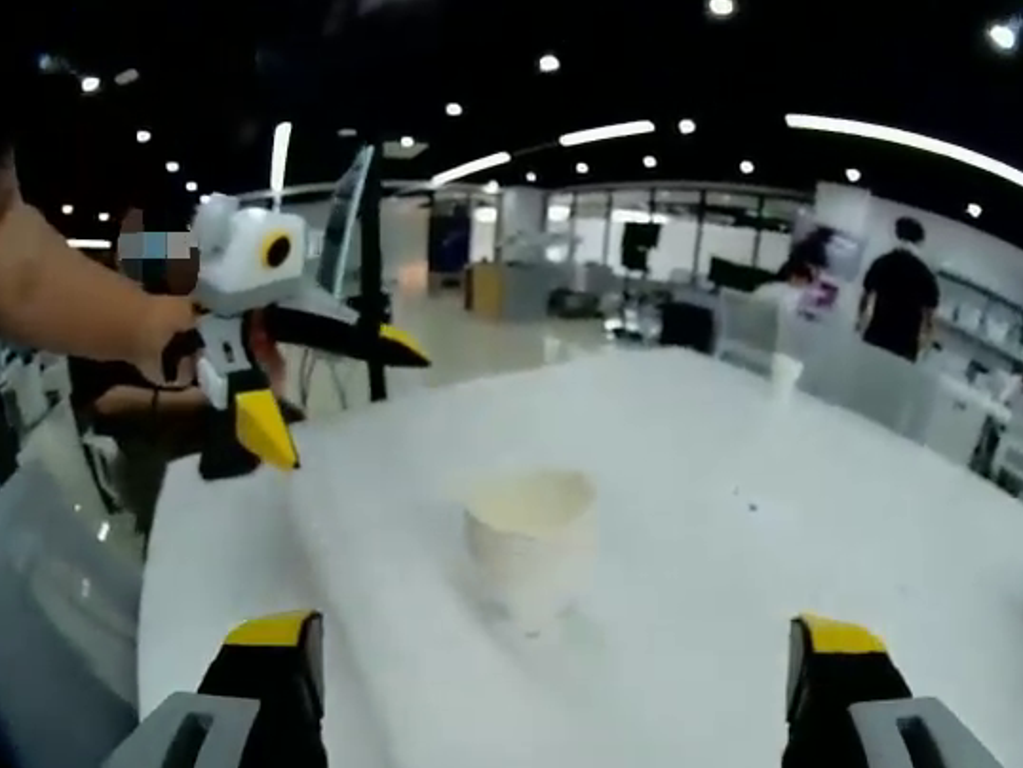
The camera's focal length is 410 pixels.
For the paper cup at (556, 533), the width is 7.2 cm.
